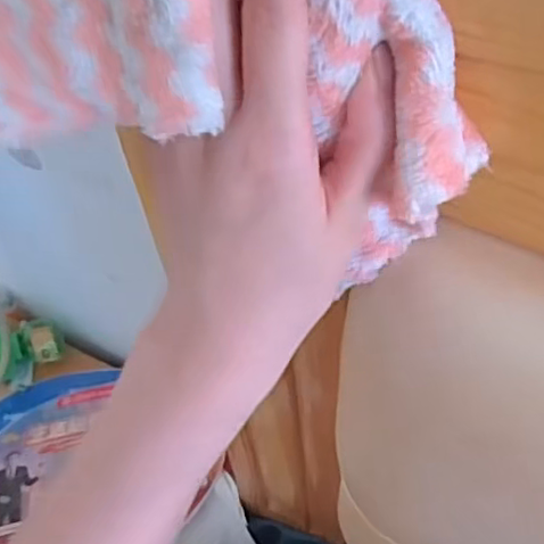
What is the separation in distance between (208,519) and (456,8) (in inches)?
21.96

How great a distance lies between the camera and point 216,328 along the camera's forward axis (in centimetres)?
23.8

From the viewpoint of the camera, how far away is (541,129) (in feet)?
0.69

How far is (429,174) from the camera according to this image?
20.7 cm

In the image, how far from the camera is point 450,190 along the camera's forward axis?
0.21 metres

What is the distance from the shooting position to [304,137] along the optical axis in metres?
0.21

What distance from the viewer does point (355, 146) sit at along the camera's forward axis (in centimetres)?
21.8

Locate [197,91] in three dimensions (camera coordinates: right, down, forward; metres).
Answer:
(-0.017, -0.045, 0.190)

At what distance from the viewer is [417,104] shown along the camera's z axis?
20.3 cm

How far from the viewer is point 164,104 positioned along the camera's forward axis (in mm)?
194

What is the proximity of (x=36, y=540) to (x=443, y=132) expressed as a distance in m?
0.20

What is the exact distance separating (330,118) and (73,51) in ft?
0.23

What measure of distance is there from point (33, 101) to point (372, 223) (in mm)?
113

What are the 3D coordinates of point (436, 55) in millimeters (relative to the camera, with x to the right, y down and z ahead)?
(47, -60, 199)

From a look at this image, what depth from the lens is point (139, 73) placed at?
0.20m

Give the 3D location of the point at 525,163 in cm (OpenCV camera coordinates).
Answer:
(8.1, -3.4, 22.1)

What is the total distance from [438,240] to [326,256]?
0.05 metres
